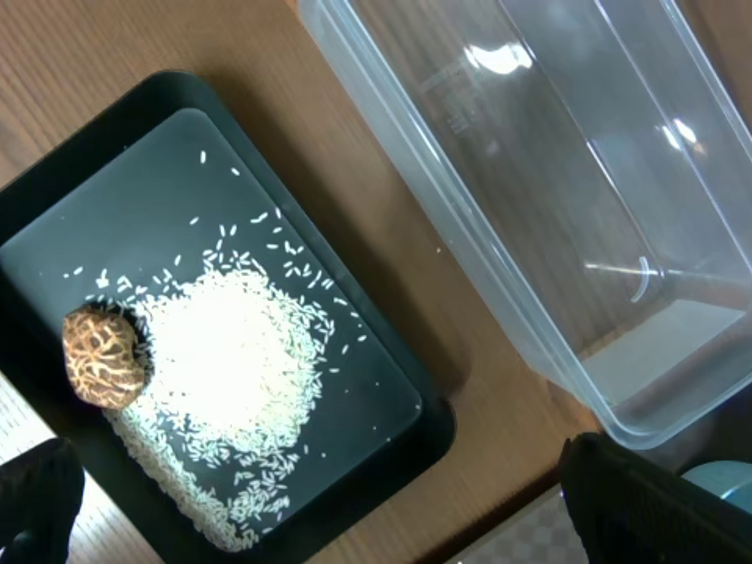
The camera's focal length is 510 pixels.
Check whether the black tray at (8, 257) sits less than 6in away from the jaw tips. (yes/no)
No.
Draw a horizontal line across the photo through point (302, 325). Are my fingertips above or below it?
Below.
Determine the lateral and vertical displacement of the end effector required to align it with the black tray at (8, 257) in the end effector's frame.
Left by 7.7in and down by 2.0in.
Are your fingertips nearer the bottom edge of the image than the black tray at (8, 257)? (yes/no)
Yes.
